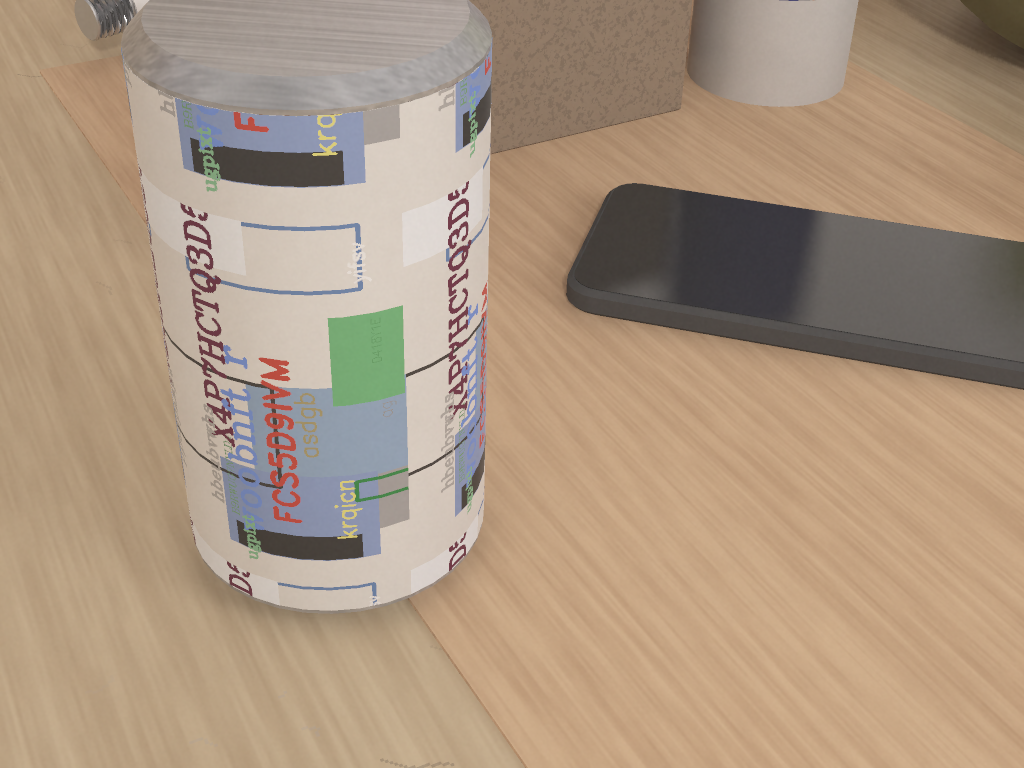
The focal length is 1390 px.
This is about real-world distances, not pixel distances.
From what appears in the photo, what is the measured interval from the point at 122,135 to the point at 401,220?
26.8cm

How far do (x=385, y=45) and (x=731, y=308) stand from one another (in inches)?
6.77

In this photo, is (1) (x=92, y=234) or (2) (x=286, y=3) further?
(1) (x=92, y=234)

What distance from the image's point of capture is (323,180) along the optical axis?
232mm

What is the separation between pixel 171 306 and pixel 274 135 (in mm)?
50

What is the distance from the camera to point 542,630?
0.964 feet

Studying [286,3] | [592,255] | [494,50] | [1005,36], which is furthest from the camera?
[1005,36]

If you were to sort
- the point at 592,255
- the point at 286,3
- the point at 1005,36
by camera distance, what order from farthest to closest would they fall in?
1. the point at 1005,36
2. the point at 592,255
3. the point at 286,3

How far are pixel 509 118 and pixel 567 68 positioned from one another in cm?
2.6

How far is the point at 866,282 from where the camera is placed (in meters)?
0.396

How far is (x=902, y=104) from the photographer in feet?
1.687

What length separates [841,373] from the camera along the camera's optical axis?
0.373 meters

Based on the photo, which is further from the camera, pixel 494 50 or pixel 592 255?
pixel 494 50

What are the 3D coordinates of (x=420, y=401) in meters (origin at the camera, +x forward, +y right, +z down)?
(0.267, -0.018, 0.003)

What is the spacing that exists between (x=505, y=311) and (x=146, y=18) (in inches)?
6.64

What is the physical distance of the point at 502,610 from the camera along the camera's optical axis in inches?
11.75

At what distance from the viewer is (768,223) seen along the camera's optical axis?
16.61 inches

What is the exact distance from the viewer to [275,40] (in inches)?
9.31

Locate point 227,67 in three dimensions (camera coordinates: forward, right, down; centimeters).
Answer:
(22.7, -4.6, -5.2)

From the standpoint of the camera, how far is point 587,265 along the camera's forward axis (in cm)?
39.9

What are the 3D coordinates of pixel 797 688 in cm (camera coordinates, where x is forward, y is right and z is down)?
(28.3, 5.8, 6.2)

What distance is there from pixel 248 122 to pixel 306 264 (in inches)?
1.08
